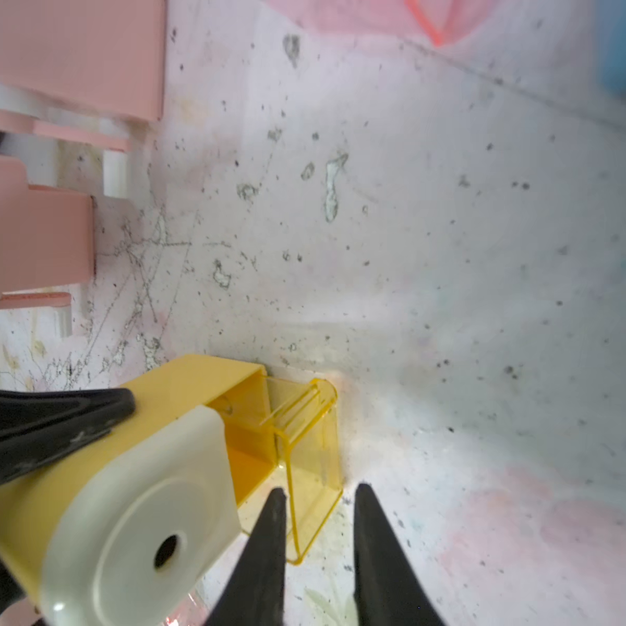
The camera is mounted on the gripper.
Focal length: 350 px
Q1. left/right distance from the fingertips to the tray at (307, 433)
Tell me briefly.
A1. Roughly 0.4 cm left.

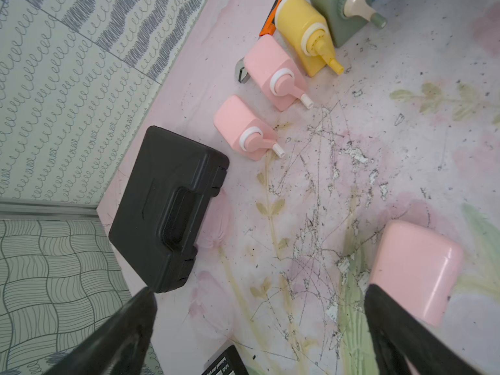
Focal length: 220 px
Q2. left/right distance from the fingertips to the sharpener at (417, 268)
Tell me briefly.
A2. Roughly 12.2 cm right.

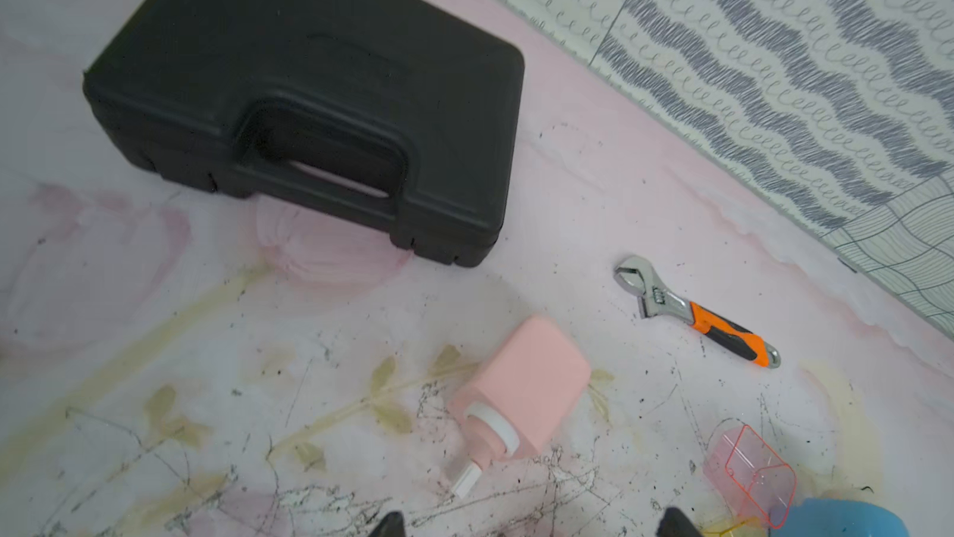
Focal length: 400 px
Q3. left/right distance from the fingertips to the black plastic case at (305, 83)
Tell me briefly.
A3. Roughly 14.2 cm left.

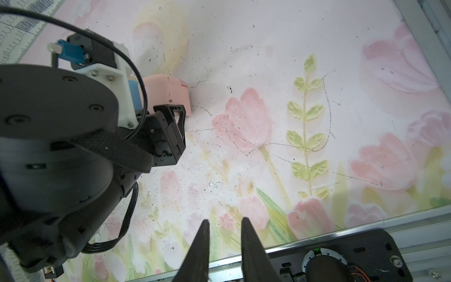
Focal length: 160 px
Q4. left/right distance from the fingertips to the darker pink lip at (182, 84)
Tell me briefly.
A4. Roughly 7.6 cm left.

